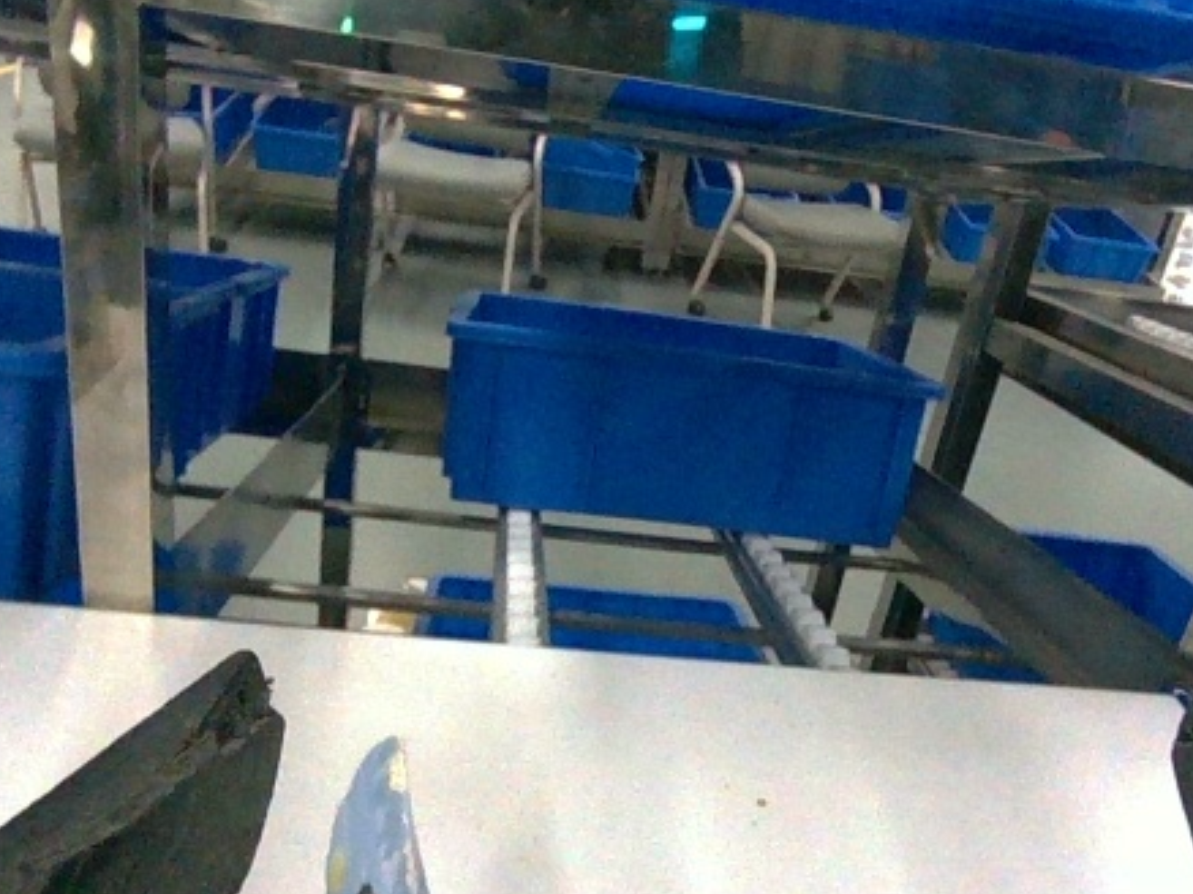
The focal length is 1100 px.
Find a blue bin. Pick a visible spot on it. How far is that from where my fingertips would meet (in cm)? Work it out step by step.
Where the fingertips would meet: pixel (729, 695), depth ≈ 10.1 cm
Blue bin: pixel (584, 407), depth ≈ 102.1 cm
Forward = object depth - fingertip depth = 102.1 - 10.1 = 92.0 cm
Right of the fingertips ≈ -5.4 cm
Down from the fingertips ≈ -6.0 cm
Total distance = sqrt(forward^2 + right^2 + down^2) = sqrt(92.0^2 + (-5.4)^2 + (-6.0)^2) = 92.4 cm
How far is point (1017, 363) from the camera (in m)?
1.22
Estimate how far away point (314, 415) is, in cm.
109.4
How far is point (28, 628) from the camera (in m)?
0.56
